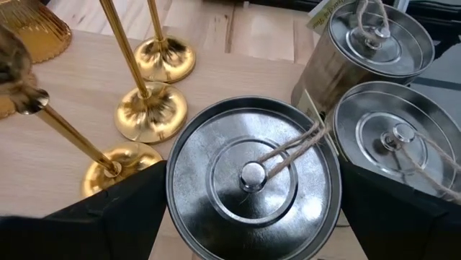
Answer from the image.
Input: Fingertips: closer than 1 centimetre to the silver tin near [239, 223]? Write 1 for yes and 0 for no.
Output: 0
